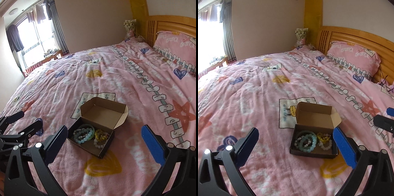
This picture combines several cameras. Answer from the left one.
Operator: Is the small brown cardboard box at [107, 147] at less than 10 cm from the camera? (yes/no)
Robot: No
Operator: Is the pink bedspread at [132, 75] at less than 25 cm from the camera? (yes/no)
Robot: No
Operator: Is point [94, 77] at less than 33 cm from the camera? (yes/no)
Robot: No
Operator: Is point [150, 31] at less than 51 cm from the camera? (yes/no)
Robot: No
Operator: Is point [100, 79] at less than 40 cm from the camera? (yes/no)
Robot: No
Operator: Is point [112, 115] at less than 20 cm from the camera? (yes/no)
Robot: No
